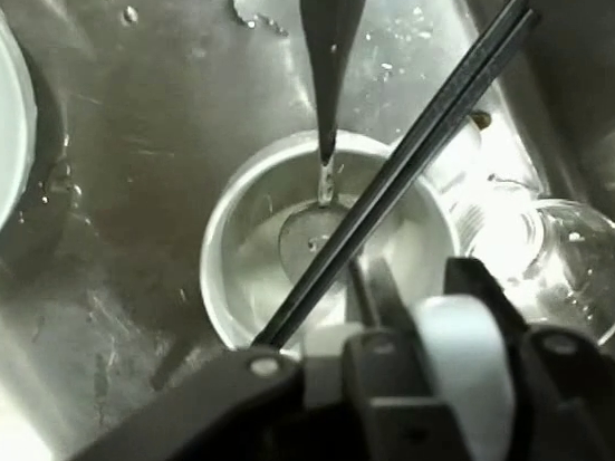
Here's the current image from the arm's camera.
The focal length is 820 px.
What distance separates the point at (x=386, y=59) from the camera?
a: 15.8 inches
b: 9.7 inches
a
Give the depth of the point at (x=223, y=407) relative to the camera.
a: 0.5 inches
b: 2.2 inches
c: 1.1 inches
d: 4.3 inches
d
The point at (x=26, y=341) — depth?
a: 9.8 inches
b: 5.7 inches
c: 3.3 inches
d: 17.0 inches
d
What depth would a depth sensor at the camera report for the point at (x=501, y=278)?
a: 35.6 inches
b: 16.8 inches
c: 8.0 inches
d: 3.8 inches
b
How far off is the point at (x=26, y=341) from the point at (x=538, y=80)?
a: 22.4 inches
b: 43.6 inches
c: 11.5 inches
c
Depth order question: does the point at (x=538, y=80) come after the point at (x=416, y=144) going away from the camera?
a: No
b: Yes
b
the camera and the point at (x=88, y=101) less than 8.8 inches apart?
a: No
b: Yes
a
